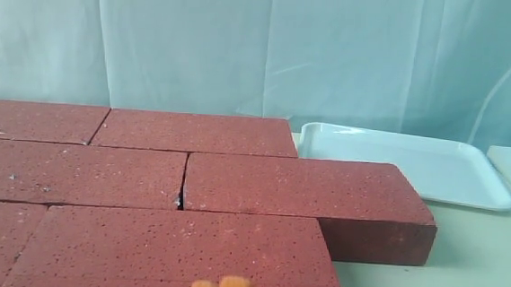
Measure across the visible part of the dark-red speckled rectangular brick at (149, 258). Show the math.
Physical span: about 23.5 cm
Endpoints: (23, 253), (333, 267)
Apparent span = sqrt((333 - 23)^2 + (267 - 253)^2) = 310 px
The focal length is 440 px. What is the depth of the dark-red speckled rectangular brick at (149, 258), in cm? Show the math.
Distance = focal length * physical span / apparent span = 440 * 23.5 / 310 = 33.4 cm
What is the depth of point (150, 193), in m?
0.42
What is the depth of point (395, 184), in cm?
46.2
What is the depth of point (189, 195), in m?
0.42
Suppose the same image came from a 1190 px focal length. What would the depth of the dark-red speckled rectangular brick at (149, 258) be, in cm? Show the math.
Distance = focal length * physical span / apparent span = 1190 * 23.5 / 310 = 90.2 cm
